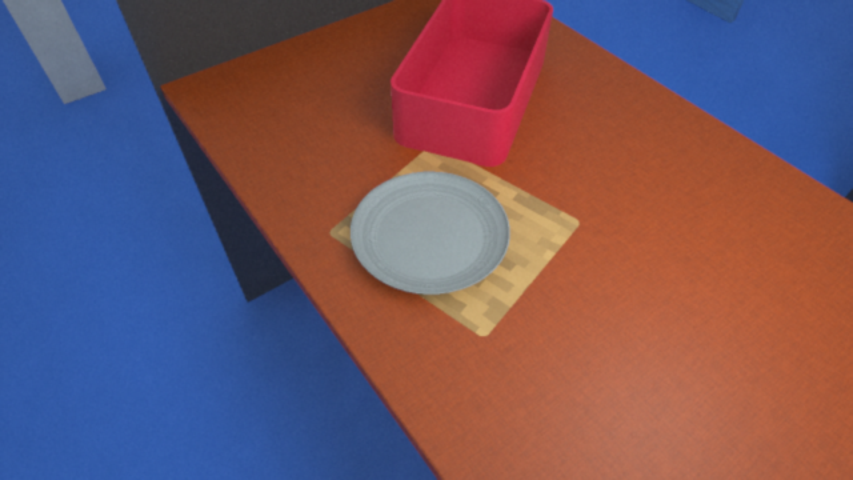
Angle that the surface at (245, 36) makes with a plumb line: 0 deg
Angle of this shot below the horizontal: 51 deg
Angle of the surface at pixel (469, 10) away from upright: 0 deg
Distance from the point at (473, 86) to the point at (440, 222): 363 mm
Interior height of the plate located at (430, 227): 19 mm
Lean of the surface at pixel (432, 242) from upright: 90 deg
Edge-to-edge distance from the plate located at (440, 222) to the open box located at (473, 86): 59 mm
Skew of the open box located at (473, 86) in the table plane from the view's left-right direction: 70 deg
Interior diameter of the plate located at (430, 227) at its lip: 245 mm
